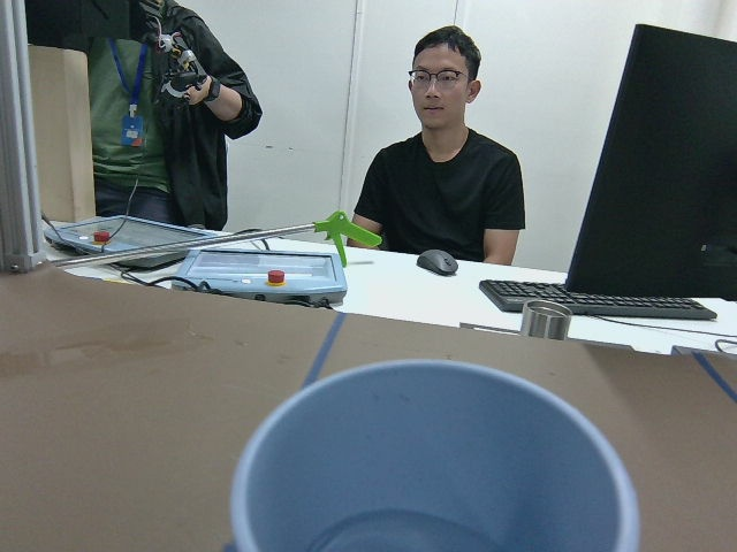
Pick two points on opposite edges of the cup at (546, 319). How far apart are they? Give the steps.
Real size ≈ 5.3 cm
Edges: (523, 316), (569, 322)
Size in pixels = sqrt((569 - 523)^2 + (322 - 316)^2) = 46 px
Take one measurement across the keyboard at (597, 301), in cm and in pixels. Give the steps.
Real size ≈ 44.8 cm
Edges: (487, 294), (707, 308)
Size in pixels = sqrt((707 - 487)^2 + (308 - 294)^2) = 220 px
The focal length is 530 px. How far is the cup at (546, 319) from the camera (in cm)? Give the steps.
Distance from the camera = focal length * real size / size in pixels = 530 * 5.3 / 46 = 61.1 cm
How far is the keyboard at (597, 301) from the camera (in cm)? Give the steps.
Distance from the camera = focal length * real size / size in pixels = 530 * 44.8 / 220 = 107.9 cm
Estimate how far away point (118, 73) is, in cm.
150.8
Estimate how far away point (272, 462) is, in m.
0.179
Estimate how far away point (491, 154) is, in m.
1.473
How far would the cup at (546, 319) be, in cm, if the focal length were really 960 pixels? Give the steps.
Distance from the camera = focal length * real size / size in pixels = 960 * 5.3 / 46 = 110.6 cm
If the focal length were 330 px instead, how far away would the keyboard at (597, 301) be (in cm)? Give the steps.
Distance from the camera = focal length * real size / size in pixels = 330 * 44.8 / 220 = 67.2 cm
